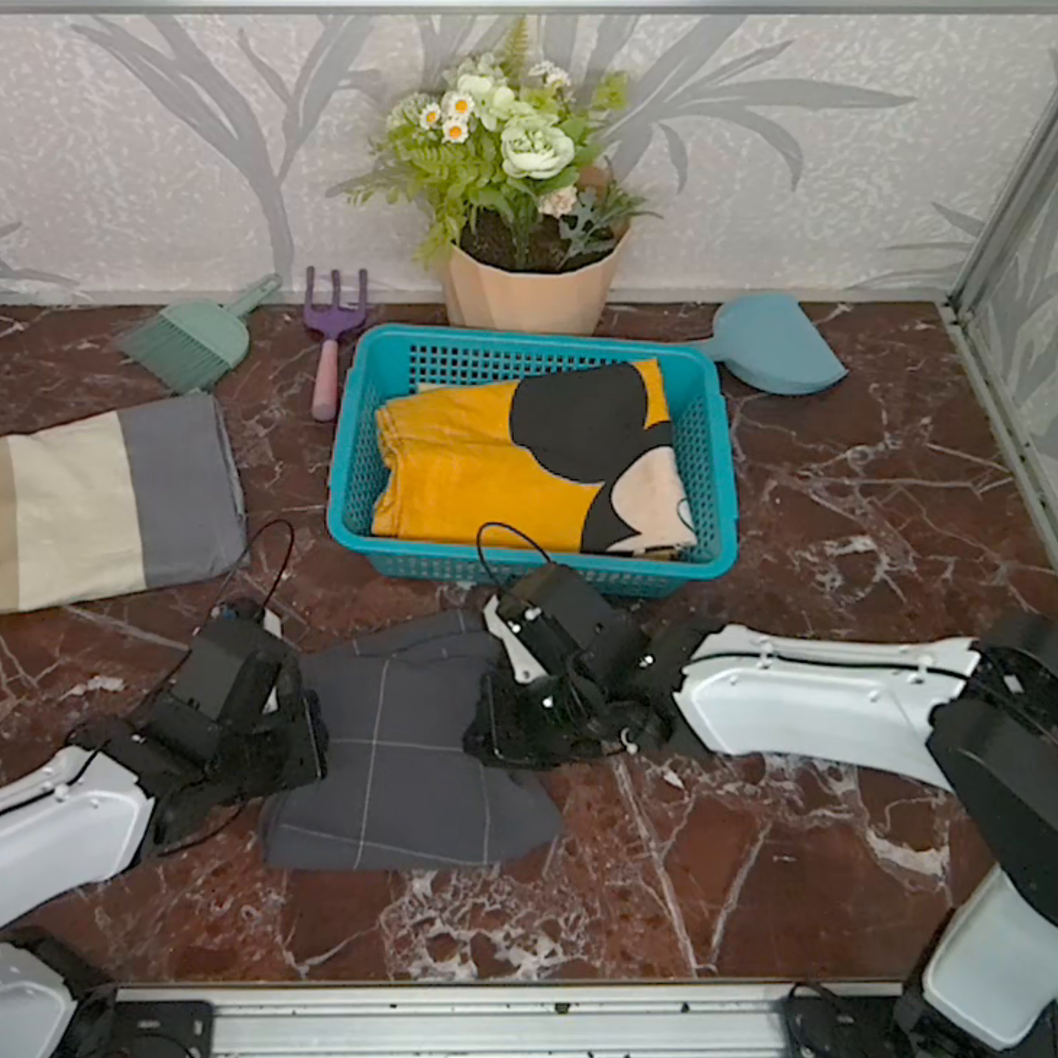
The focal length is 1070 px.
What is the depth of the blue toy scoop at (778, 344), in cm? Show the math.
Edges: (716, 308), (839, 379)
Actual size ~ 15.4 cm
Size in pixels = sqrt((839 - 716)**2 + (379 - 308)**2) = 142 px
Distance from the camera = focal length * actual size / size in pixels = 1070 * 15.4 / 142 = 116.0 cm
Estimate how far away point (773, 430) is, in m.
1.12
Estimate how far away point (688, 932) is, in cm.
81.0
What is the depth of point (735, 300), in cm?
122.5
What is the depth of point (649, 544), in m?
0.97
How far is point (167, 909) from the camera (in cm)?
82.0
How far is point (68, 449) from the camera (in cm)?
106.7
